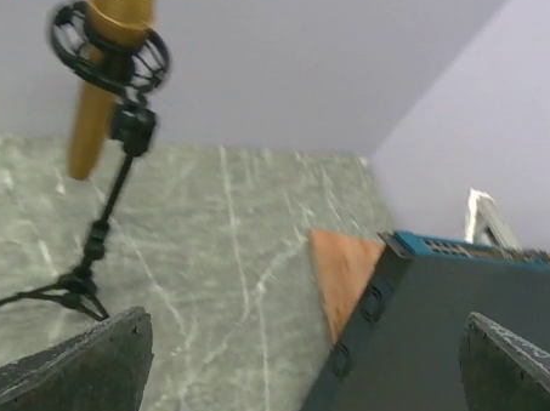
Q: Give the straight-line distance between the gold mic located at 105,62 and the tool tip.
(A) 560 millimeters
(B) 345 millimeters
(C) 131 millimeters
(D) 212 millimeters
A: B
